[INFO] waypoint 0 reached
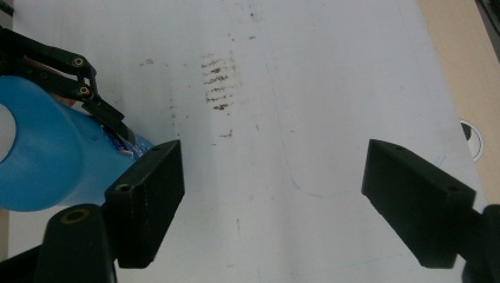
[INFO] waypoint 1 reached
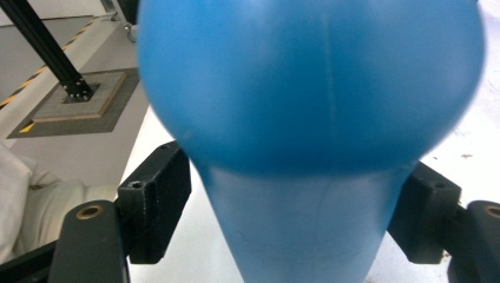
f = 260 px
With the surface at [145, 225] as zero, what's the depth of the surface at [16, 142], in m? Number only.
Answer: 1.228
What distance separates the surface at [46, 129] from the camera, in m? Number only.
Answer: 1.338
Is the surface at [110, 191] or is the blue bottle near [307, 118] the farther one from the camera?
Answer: surface at [110, 191]
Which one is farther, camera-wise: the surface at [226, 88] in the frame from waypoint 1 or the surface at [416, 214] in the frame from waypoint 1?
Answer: surface at [416, 214] in the frame from waypoint 1
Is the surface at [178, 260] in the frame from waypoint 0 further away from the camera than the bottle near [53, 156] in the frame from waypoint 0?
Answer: Yes.
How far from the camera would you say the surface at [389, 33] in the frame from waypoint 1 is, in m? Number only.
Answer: 0.037
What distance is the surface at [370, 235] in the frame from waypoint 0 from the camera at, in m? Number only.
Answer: 0.265
